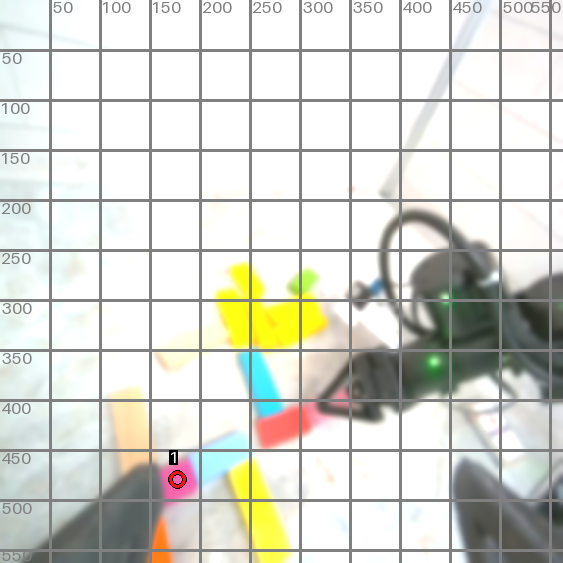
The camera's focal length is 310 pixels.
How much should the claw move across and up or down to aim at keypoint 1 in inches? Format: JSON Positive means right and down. {"right_in": -4.9, "down_in": 7.5}
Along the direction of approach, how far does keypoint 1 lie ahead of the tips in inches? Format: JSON {"estimate_in": 5.1}
